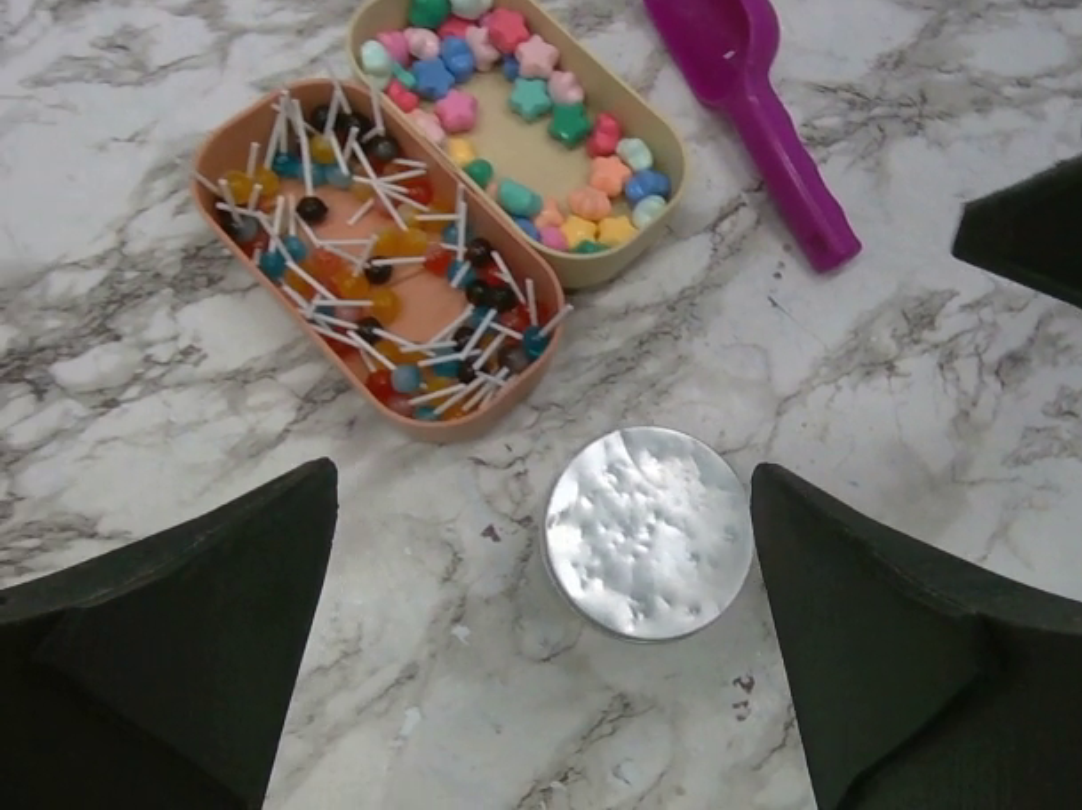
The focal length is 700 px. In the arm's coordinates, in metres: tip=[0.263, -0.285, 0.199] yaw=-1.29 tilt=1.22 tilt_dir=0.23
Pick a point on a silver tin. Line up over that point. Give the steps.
Silver tin: pixel (645, 530)
Spot straight below the gripper: (512, 565)
Error right in the picture ≈ 0.049 m
Error up in the picture ≈ 0.007 m
Picture right, in the arm's axes = (cos(yaw), sin(yaw)) = (cos(-1.29), sin(-1.29)) = (0.277, -0.961)
Picture up, in the arm's axes = (-sin(yaw), cos(yaw)) = (0.961, 0.277)
Move = error right × picture right + error up × picture up = 0.049 × (0.277, -0.961) + 0.007 × (0.961, 0.277) = (0.020, -0.045) m
Goal = tip + move = (0.263, -0.285) + (0.020, -0.045) = (0.283, -0.330) m
Length of the move = √(0.020² + (-0.045)²) = 0.049 m
Lined up before moving (within 0.02 m)? 0.049 ≥ 0.02, so no
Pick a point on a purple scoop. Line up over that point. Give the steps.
Purple scoop: pixel (716, 23)
Spot straight below the gripper: (512, 565)
Error right in the picture ≈ 0.104 m
Error up in the picture ≈ 0.289 m
Picture right, in the arm's axes = (cos(yaw), sin(yaw)) = (cos(-1.29), sin(-1.29)) = (0.277, -0.961)
Picture up, in the arm's axes = (-sin(yaw), cos(yaw)) = (0.961, 0.277)
Move = error right × picture right + error up × picture up = 0.104 × (0.277, -0.961) + 0.289 × (0.961, 0.277) = (0.307, -0.020) m
Goal = tip + move = (0.263, -0.285) + (0.307, -0.020) = (0.570, -0.305) m
Length of the move = √(0.307² + (-0.020)²) = 0.308 m
Lined up before moving (within 0.02 m)? 0.308 ≥ 0.02, so no
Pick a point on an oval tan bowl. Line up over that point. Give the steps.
Oval tan bowl: pixel (222, 153)
Spot straight below the gripper: (512, 565)
Error right in the picture ≈ -0.145 m
Error up in the picture ≈ 0.187 m
Picture right, in the arm's axes = (cos(yaw), sin(yaw)) = (cos(-1.29), sin(-1.29)) = (0.277, -0.961)
Picture up, in the arm's axes = (-sin(yaw), cos(yaw)) = (0.961, 0.277)
Move = error right × picture right + error up × picture up = -0.145 × (0.277, -0.961) + 0.187 × (0.961, 0.277) = (0.140, 0.191) m
Goal = tip + move = (0.263, -0.285) + (0.140, 0.191) = (0.403, -0.094) m
Length of the move = √(0.140² + 0.191²) = 0.237 m
Lined up before moving (within 0.02 m)? 0.237 ≥ 0.02, so no
